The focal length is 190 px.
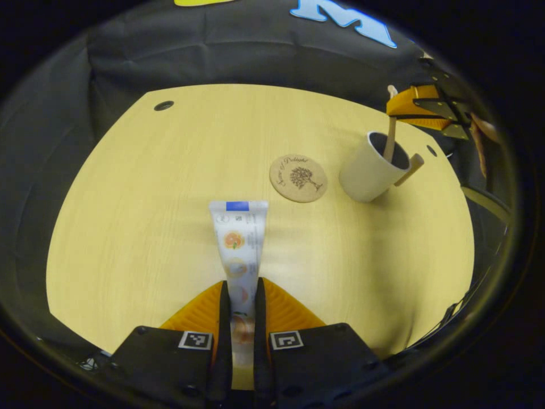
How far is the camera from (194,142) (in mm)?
307

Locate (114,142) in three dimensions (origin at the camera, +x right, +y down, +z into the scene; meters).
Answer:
(-0.373, -0.177, 0.283)

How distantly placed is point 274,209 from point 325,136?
0.783 feet

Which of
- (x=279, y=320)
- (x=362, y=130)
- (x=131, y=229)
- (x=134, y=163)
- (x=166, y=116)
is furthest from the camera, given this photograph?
(x=362, y=130)

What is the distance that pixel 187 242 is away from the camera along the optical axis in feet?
0.716

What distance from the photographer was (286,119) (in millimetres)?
380

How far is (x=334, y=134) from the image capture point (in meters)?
0.376

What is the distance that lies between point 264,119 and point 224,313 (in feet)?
1.334

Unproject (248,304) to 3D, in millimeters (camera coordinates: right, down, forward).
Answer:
(-14, 80, 108)

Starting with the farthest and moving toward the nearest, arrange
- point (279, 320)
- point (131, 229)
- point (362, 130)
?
1. point (362, 130)
2. point (131, 229)
3. point (279, 320)

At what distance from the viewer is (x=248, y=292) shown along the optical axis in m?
0.111

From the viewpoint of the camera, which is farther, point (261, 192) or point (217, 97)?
point (217, 97)

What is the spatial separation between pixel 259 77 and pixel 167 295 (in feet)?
2.541

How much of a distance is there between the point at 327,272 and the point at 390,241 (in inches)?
5.63

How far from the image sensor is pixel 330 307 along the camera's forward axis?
0.202 m

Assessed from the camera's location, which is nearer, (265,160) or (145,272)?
(145,272)

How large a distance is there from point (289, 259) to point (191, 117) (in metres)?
0.400

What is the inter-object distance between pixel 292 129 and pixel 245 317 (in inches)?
15.10

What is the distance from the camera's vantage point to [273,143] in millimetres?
330

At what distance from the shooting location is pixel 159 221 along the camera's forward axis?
22.4 centimetres

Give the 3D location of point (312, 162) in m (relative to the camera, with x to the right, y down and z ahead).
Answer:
(0.074, -0.084, 0.312)

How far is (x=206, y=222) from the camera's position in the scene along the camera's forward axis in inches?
9.33

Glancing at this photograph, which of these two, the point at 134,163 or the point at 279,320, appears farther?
the point at 134,163
